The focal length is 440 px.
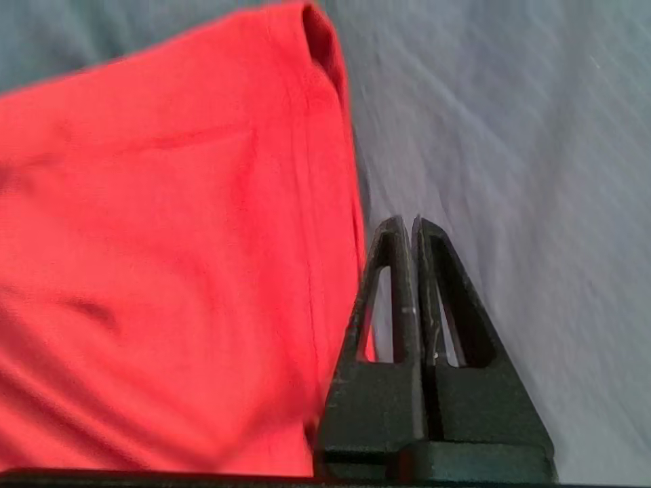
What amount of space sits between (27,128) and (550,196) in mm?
183

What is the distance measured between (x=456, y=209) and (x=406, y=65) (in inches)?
2.21

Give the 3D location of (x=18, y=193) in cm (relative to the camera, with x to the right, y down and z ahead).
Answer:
(-10.2, -1.7, 15.7)

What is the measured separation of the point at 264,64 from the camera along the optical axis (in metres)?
0.152

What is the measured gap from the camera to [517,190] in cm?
15.9

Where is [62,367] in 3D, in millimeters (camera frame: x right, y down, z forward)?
(-90, 42, 159)

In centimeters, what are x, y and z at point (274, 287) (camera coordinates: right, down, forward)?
(-1.7, 1.5, 15.4)

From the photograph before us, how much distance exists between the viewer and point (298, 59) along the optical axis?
0.154 metres

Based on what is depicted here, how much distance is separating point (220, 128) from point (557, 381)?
6.31 inches

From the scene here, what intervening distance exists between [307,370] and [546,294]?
0.096 metres

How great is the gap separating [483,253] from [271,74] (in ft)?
0.330

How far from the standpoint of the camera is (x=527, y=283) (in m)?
0.163

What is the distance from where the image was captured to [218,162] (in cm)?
15.4

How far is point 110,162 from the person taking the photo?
0.157 m

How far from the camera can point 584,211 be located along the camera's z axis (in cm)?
15.9

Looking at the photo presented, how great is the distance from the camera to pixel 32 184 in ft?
0.516

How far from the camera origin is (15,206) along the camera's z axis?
157 millimetres

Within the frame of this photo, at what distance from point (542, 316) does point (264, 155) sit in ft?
0.400
